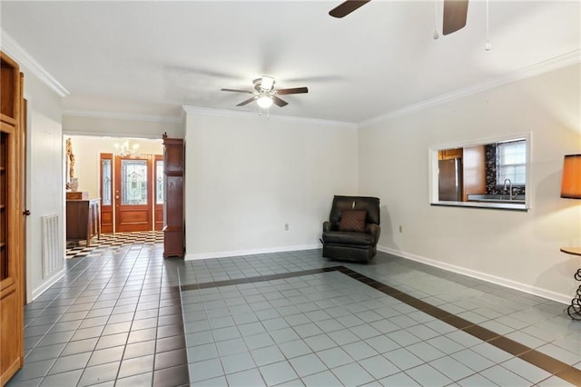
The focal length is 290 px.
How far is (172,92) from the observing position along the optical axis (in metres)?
4.20

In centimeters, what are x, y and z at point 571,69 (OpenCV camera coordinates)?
(290, -128, 304)

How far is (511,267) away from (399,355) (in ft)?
7.78

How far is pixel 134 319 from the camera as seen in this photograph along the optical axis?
2.79 metres

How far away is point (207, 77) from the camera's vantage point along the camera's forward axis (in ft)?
11.9

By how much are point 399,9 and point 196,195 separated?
3.99m

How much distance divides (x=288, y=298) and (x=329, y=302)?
1.48ft

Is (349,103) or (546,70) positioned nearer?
(546,70)

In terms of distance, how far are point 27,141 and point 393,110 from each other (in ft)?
16.9

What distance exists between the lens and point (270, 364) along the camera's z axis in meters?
2.05

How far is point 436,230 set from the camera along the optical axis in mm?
4539

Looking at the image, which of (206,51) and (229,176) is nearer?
(206,51)

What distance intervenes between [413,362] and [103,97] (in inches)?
202

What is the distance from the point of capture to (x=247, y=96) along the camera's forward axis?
175 inches

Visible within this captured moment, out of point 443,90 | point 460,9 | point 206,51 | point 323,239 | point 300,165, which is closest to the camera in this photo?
point 460,9

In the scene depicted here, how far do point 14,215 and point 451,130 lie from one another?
16.1 feet

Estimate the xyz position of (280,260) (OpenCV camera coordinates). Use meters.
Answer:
(-0.18, 1.12, 4.96)

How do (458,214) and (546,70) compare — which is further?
(458,214)

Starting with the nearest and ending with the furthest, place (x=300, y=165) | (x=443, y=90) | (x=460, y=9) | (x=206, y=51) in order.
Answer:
(x=460, y=9) → (x=206, y=51) → (x=443, y=90) → (x=300, y=165)

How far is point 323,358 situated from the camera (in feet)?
6.94

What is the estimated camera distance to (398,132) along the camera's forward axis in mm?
5234

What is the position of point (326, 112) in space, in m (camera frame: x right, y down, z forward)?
(0.64, -1.46, 5.30)

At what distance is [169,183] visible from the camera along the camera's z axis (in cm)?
527
